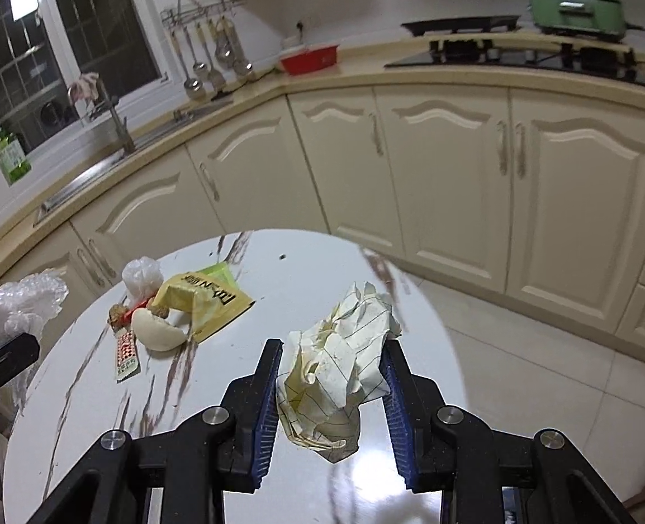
What is the distance between the camera and point (578,362)? Roughly is fine. Answer in a sentence. -> The distance between the lens and point (578,362) is 81 centimetres.
closest to cam between point (601,386) and point (108,67)? Answer in a sentence. -> Comparing point (601,386) with point (108,67), the nearer to the camera is point (601,386).
I'd like to know the distance between point (423,510) and point (209,1). Roughly is fine. Answer in a sentence. -> Taking depth into account, point (423,510) and point (209,1) are 190 centimetres apart.
which one closer to camera, point (423,510) or point (551,511)? Answer in a sentence. -> In this photo, of point (423,510) and point (551,511), the one closer to the camera is point (551,511).
